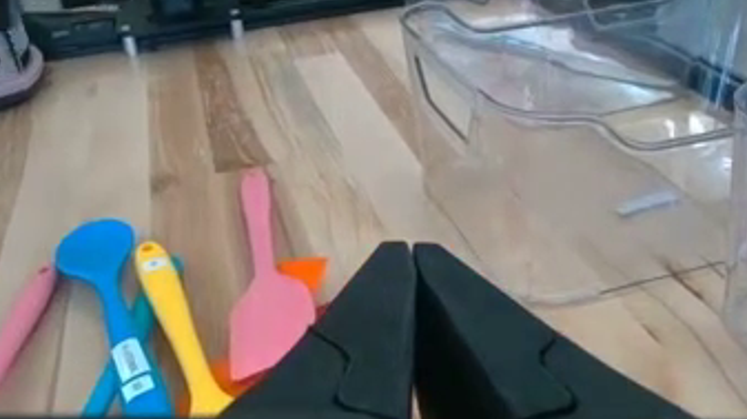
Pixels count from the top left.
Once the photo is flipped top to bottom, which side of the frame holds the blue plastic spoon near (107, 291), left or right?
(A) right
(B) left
(B) left
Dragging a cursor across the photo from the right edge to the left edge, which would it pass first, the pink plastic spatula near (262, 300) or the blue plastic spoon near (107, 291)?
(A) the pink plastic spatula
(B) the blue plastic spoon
(A) the pink plastic spatula
